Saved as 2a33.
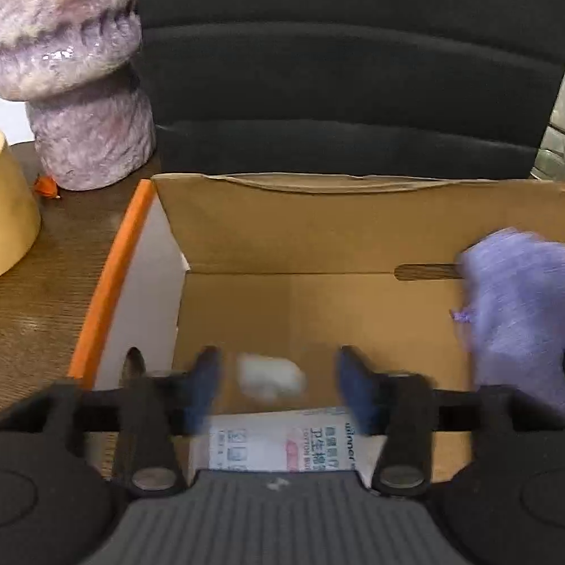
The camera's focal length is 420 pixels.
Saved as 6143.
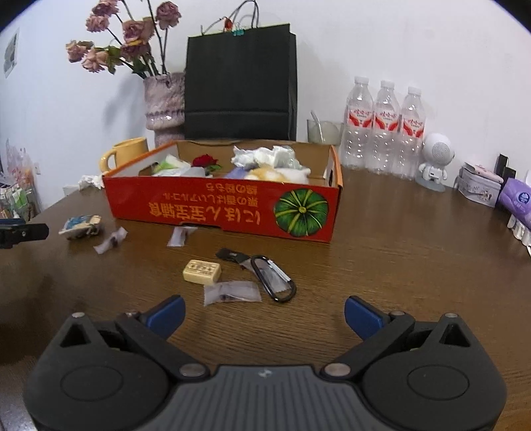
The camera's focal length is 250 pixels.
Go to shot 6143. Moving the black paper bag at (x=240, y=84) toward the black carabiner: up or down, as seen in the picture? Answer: Down
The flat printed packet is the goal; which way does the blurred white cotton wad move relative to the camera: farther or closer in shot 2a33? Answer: Closer
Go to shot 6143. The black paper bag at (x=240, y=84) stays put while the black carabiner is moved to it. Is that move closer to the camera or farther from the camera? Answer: Farther
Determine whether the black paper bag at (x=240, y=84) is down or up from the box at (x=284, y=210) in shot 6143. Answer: Up
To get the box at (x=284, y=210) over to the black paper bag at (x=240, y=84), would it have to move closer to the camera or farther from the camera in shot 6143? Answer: Farther
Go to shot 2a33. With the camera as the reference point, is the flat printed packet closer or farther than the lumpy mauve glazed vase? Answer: Closer
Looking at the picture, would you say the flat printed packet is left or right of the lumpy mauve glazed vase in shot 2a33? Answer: Right
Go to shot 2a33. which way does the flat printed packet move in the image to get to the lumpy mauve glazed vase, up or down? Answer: Up
